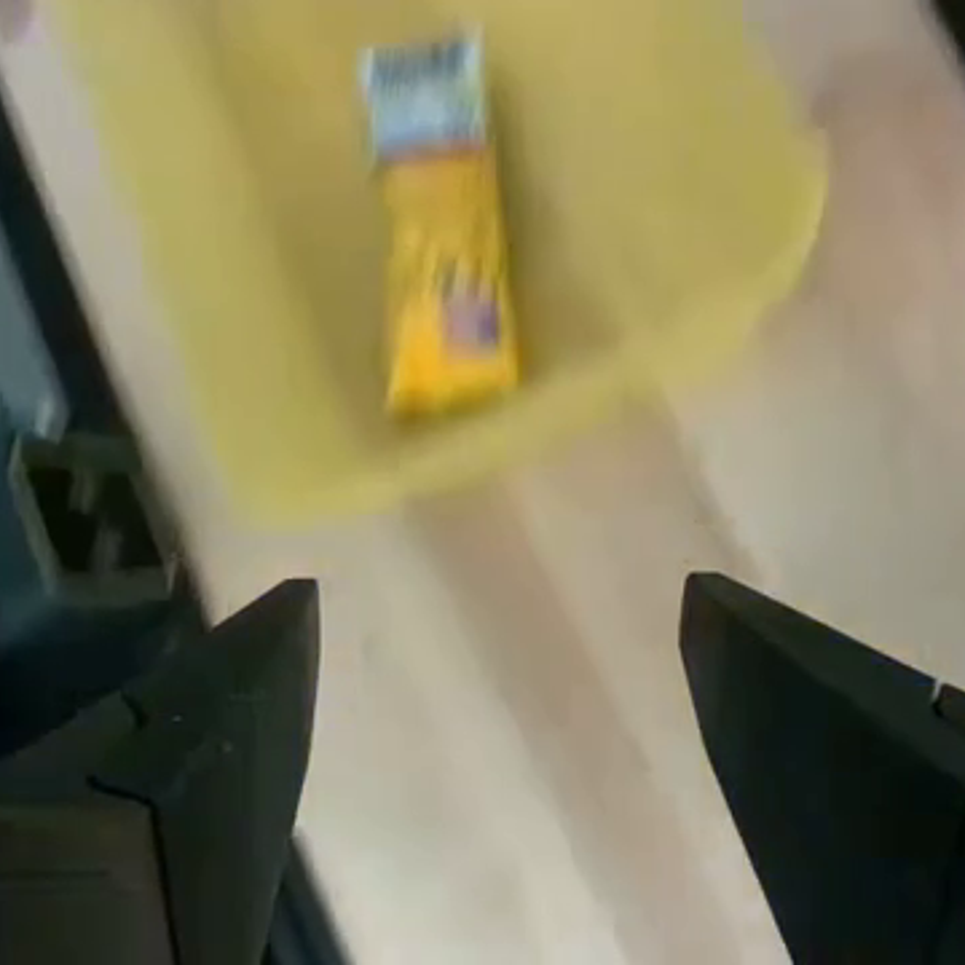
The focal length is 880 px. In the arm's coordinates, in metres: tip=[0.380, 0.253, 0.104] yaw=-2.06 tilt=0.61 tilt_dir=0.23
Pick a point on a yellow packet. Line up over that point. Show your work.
Yellow packet: at (451, 312)
Where the gripper would land: (679, 597)
Error right in the image ≈ -0.053 m
Error up in the image ≈ 0.072 m
Image right, in the arm's axes = (cos(yaw), sin(yaw)) = (cos(-2.06), sin(-2.06)) = (-0.470, -0.883)
Image up, in the arm's axes = (-sin(yaw), cos(yaw)) = (0.883, -0.470)
Move = error right × image right + error up × image up = -0.053 × (-0.470, -0.883) + 0.072 × (0.883, -0.470) = (0.088, 0.013) m
Target = tip + move = (0.380, 0.253) + (0.088, 0.013) = (0.468, 0.266) m
Distance to move = √(0.088² + 0.013²) = 0.089 m
Lined up already (within 0.02 m)? 0.089 ≥ 0.02, so no
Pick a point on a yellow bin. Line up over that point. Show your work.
Yellow bin: at (660, 151)
Where the gripper would land: (679, 597)
Error right in the image ≈ -0.001 m
Error up in the image ≈ 0.109 m
Image right, in the arm's axes = (cos(yaw), sin(yaw)) = (cos(-2.06), sin(-2.06)) = (-0.470, -0.883)
Image up, in the arm's axes = (-sin(yaw), cos(yaw)) = (0.883, -0.470)
Move = error right × image right + error up × image up = -0.001 × (-0.470, -0.883) + 0.109 × (0.883, -0.470) = (0.097, -0.050) m
Target = tip + move = (0.380, 0.253) + (0.097, -0.050) = (0.477, 0.203) m
Distance to move = √(0.097² + (-0.050)²) = 0.109 m
Lined up already (within 0.02 m)? 0.109 ≥ 0.02, so no
